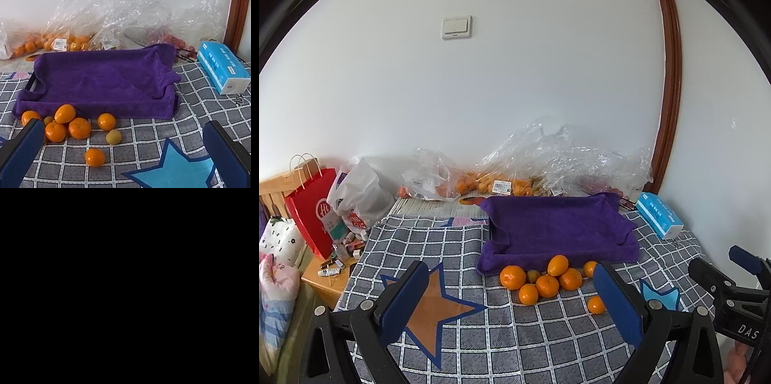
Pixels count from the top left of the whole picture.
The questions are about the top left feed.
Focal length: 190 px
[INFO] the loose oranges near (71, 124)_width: 4.2 cm
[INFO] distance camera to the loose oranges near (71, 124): 31.6 cm
